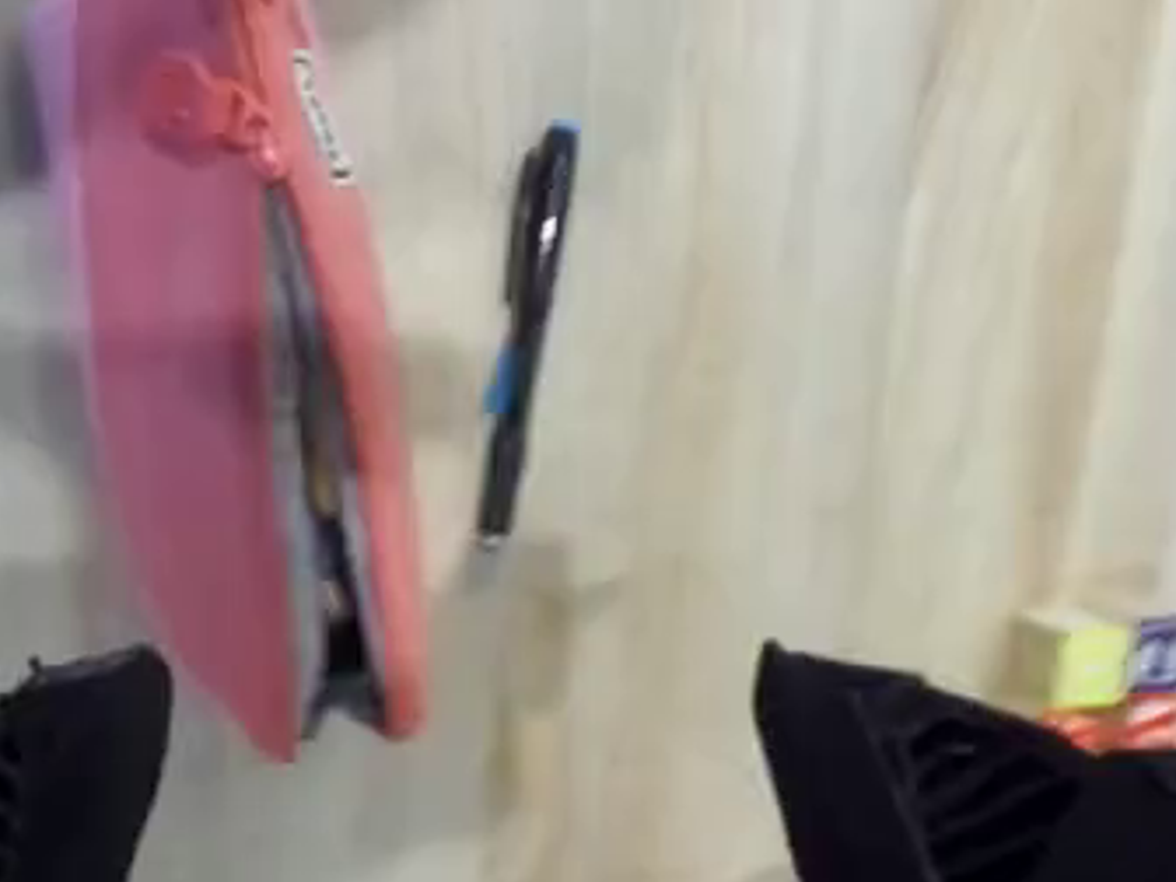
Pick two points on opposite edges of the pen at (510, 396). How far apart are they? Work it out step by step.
True size: about 13.2 cm
Edge pixels: (486, 543), (555, 125)
Size in pixels = sqrt((555 - 486)^2 + (543 - 125)^2) = 424 px
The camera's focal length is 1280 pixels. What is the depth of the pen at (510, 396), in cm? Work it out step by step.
Distance = focal length * true size / size in pixels = 1280 * 13.2 / 424 = 39.8 cm
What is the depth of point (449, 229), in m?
0.400
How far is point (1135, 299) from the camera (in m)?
0.472
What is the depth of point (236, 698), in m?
0.370
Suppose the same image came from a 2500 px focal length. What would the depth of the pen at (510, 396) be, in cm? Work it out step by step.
Distance = focal length * true size / size in pixels = 2500 * 13.2 / 424 = 77.8 cm
